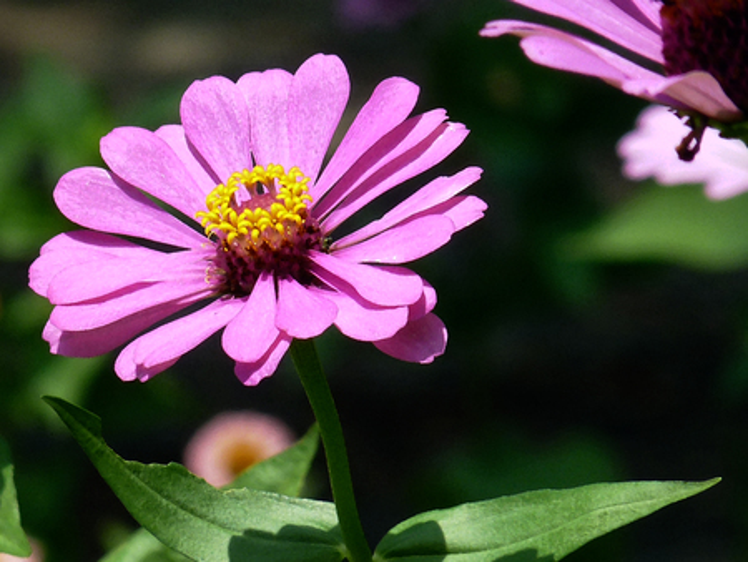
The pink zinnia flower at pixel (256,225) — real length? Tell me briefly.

60 millimetres end to end.

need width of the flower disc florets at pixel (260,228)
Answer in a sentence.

That'd be about 17 millimetres.

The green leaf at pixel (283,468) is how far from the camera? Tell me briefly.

231 millimetres from the camera.

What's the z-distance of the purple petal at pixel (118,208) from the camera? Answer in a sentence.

That's 205 millimetres.

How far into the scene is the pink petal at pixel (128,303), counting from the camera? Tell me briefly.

187 millimetres, roughly.

